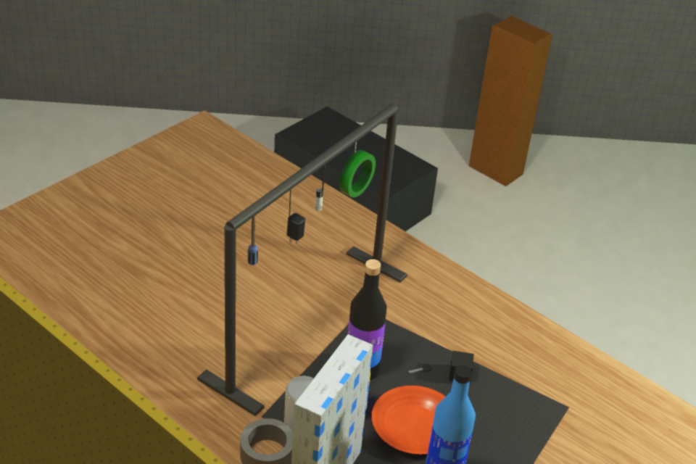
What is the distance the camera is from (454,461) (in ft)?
6.770

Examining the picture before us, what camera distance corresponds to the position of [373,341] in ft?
7.412

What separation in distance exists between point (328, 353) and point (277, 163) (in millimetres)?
721

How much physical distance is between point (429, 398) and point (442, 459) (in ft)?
0.790

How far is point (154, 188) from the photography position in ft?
9.227

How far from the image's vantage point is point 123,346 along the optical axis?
7.772 feet

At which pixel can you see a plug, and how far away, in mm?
(296, 227), 2158 mm

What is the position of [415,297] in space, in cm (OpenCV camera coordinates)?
(16.0, 15.4, 255.4)

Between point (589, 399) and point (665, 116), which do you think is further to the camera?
point (665, 116)

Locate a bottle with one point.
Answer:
[452, 423]

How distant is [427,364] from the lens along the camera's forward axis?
2.382 meters

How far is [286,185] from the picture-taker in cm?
208.9

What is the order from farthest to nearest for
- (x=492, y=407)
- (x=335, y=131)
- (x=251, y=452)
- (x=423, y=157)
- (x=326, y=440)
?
(x=423, y=157) → (x=335, y=131) → (x=492, y=407) → (x=251, y=452) → (x=326, y=440)

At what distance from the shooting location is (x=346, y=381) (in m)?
1.916

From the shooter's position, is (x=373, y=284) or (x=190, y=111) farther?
(x=190, y=111)

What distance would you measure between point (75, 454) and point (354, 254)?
2.916 ft

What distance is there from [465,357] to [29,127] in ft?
9.442

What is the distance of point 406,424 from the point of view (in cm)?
224.3

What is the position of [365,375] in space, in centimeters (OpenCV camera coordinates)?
(3.2, 26.7, 201.4)
